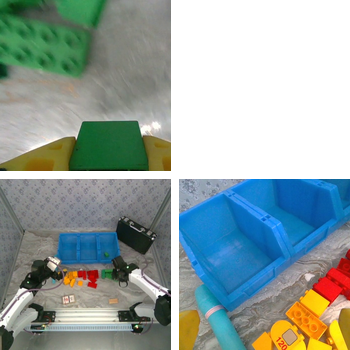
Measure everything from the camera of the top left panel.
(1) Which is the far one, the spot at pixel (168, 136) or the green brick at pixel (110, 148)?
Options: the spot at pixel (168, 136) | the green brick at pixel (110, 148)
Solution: the spot at pixel (168, 136)
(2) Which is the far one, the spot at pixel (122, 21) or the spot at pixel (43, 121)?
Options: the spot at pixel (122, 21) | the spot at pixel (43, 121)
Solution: the spot at pixel (43, 121)
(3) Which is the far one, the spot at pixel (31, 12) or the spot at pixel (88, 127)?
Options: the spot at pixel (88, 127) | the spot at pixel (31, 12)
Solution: the spot at pixel (31, 12)
